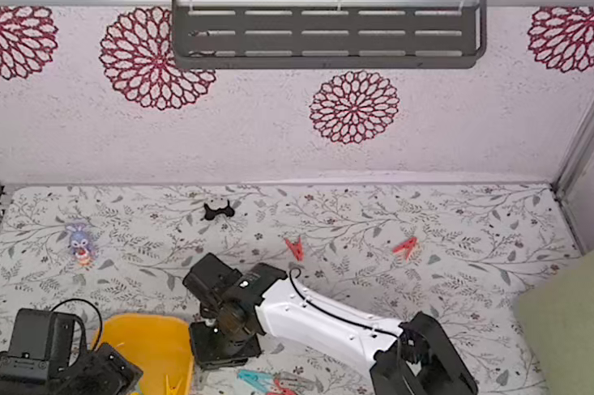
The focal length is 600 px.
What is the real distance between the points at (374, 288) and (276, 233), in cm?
21.4
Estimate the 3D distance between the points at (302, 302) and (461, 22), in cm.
56.0
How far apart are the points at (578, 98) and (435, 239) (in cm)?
37.3
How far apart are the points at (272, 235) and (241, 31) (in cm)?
38.4
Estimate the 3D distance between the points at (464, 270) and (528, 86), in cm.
36.4
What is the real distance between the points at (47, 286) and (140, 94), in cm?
39.1
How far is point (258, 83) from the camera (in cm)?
110.6
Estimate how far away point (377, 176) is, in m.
1.277
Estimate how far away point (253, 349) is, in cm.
91.1
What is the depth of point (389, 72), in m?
1.096
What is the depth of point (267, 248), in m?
1.144
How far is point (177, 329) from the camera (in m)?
0.956
